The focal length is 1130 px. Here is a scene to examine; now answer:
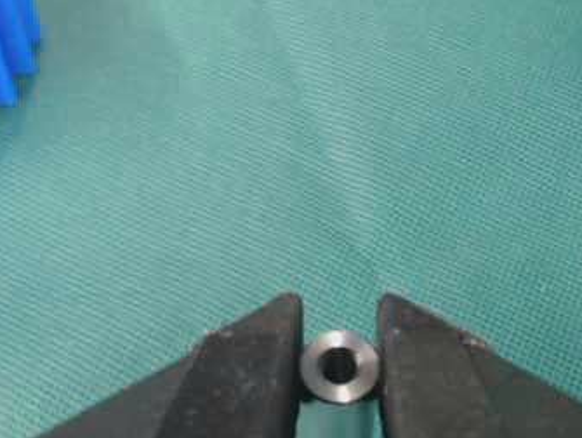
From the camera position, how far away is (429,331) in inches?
5.22

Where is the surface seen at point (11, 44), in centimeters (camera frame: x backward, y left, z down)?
(-24.2, 5.8, -3.6)

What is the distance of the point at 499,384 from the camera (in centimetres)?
11.4

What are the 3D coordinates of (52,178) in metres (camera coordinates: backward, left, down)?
(-0.238, 0.049, -0.008)

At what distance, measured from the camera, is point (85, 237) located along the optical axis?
229 mm

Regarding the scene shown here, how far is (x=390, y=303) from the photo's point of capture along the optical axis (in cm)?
14.4

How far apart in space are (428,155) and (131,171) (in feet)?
0.205

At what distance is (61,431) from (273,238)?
0.415ft

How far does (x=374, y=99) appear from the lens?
9.82 inches

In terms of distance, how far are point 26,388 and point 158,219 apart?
1.73 inches

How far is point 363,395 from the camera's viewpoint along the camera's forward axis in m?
0.135

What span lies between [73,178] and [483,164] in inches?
3.37

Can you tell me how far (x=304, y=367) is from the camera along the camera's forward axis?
13.9 cm

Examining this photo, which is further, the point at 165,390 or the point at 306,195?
the point at 306,195

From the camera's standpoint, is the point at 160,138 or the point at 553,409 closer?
the point at 553,409

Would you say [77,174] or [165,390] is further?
[77,174]

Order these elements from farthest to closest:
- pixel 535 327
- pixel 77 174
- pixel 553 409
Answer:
pixel 77 174 → pixel 535 327 → pixel 553 409

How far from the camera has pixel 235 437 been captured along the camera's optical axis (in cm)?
10.3

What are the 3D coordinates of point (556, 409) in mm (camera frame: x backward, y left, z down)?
(-107, -26, 18)

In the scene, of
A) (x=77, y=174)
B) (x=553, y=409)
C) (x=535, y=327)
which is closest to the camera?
(x=553, y=409)

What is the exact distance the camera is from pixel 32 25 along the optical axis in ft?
0.820

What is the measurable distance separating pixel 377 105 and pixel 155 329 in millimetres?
72

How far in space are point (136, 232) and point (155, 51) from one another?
5.0cm
